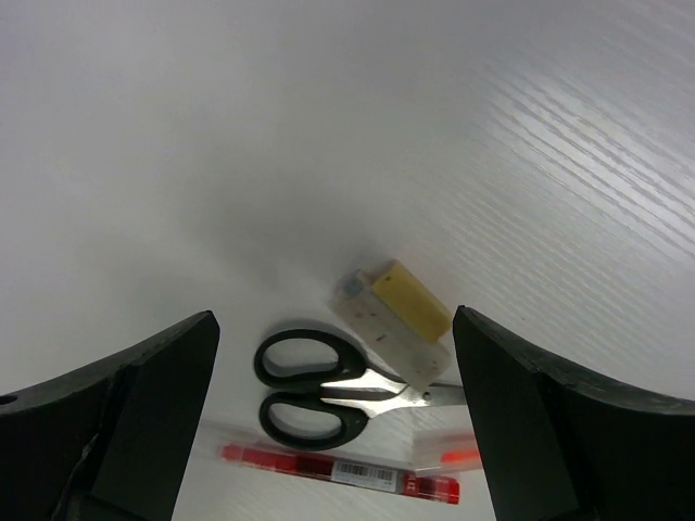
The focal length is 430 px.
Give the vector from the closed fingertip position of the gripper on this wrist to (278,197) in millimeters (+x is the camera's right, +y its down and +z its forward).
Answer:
(-25, -48, 36)

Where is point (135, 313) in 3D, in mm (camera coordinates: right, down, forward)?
(-104, 24, 206)

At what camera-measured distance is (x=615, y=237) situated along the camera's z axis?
165mm

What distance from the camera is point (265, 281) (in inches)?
7.57

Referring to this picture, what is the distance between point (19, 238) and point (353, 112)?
0.177 meters

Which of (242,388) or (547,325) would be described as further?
(242,388)

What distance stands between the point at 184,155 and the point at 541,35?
15.3 cm

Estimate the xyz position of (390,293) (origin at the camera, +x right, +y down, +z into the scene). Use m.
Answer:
(0.016, 0.012, 0.173)

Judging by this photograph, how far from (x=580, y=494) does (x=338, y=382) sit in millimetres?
131

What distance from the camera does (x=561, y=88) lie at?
0.523ft

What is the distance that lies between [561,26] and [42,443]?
193 mm

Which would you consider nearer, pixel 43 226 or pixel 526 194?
pixel 526 194

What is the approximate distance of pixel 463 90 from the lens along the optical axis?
0.543ft

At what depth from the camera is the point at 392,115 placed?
17.2cm

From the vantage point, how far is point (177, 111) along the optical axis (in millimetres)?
187

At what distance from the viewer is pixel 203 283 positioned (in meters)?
0.198

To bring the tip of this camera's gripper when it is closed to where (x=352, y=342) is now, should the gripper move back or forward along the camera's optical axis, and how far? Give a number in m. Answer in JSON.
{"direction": "forward", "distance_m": 0.041}

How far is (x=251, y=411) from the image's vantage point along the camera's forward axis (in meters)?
0.204

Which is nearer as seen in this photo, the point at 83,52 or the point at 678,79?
the point at 678,79

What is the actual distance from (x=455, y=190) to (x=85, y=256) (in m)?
0.176

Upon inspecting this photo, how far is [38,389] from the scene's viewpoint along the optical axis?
8.4 cm

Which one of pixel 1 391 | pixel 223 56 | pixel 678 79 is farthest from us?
pixel 1 391

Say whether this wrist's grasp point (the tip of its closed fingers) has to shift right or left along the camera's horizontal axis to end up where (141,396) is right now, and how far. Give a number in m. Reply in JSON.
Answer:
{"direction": "left", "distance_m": 0.042}

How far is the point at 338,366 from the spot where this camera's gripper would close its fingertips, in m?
0.050

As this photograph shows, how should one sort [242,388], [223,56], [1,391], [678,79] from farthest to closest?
[1,391]
[242,388]
[223,56]
[678,79]

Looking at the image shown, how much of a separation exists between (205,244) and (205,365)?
7.3cm

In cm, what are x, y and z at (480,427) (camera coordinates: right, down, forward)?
(3.7, 4.7, 12.2)
